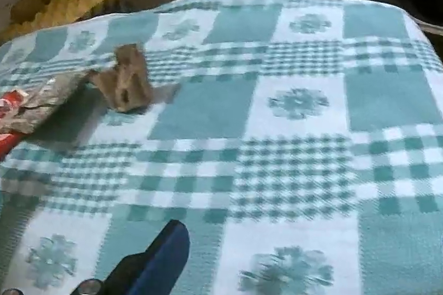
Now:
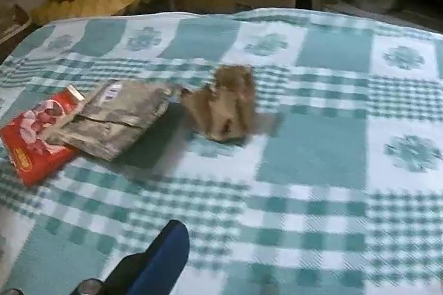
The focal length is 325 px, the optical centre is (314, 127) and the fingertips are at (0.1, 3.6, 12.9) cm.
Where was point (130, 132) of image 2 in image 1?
[50, 110]
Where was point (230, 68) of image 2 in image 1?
[125, 47]
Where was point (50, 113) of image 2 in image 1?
[1, 110]
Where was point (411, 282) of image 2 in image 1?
[274, 219]
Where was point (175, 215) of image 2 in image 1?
[84, 174]
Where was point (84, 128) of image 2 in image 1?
[23, 115]
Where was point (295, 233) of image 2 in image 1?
[170, 178]
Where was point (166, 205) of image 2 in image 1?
[78, 167]
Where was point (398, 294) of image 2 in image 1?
[259, 231]
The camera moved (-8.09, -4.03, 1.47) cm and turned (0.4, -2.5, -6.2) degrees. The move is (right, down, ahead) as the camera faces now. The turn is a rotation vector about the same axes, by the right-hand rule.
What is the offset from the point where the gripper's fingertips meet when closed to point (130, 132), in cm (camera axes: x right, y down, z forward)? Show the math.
Match in image 1: (50, 110)
Lens distortion: too large to triangulate
Depth by eye: about 20.0 cm
Right of the camera: about -12.9 cm
Down from the camera: about 0.4 cm
From the fingertips = (right, down, depth) - fingertips = (-12.9, 0.4, 20.0) - (0.1, 3.6, 12.9) = (-13.0, -3.2, 7.1) cm
Would the fingertips close on that exact spot? no
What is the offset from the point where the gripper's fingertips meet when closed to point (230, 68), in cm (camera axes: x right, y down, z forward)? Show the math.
Match in image 1: (125, 47)
Lens distortion: too large to triangulate
Depth by eye: about 22.9 cm
Right of the camera: about -6.1 cm
Down from the camera: about -4.3 cm
From the fingertips = (right, down, depth) - fingertips = (-6.1, -4.3, 22.9) - (0.1, 3.6, 12.9) = (-6.2, -7.9, 10.0) cm
Would the fingertips close on that exact spot? no
